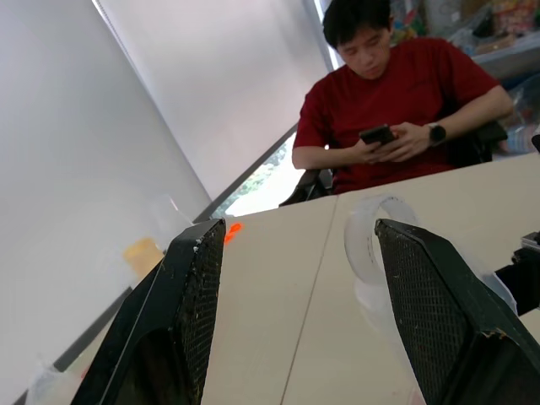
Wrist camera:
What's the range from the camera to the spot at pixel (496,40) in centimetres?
124.4 cm
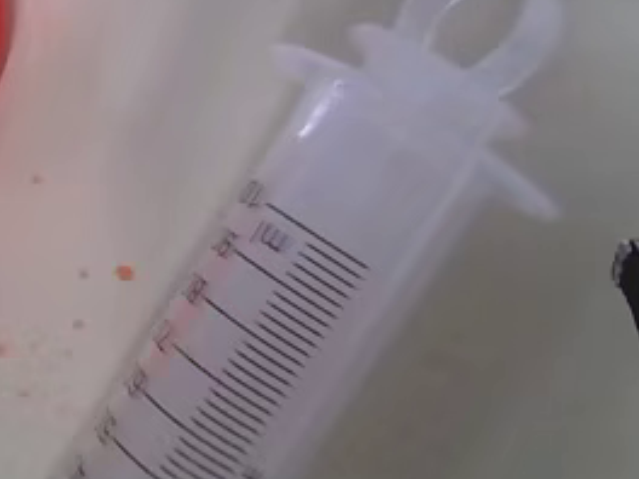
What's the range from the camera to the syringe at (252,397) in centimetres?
14.2 cm
